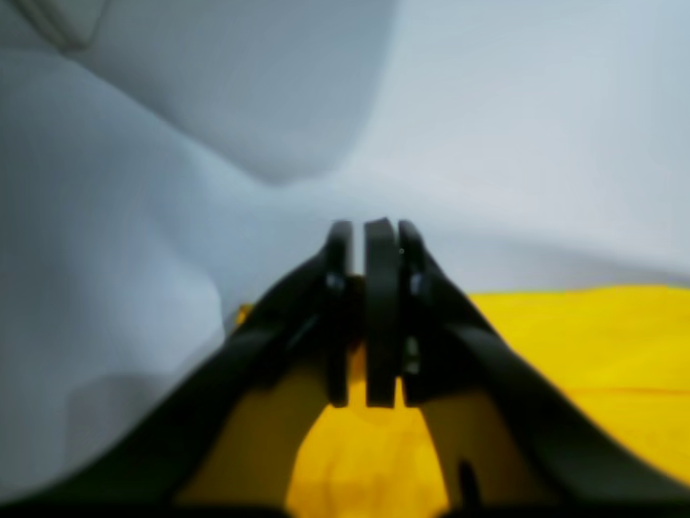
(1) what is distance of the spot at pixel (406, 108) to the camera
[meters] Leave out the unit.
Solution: 0.261
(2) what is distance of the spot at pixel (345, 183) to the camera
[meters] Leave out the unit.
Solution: 0.252
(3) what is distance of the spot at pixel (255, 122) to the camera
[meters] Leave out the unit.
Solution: 0.261
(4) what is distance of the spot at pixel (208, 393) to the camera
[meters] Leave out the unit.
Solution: 0.066
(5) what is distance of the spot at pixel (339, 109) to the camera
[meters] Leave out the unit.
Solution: 0.262
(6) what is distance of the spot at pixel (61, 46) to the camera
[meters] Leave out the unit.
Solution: 0.272
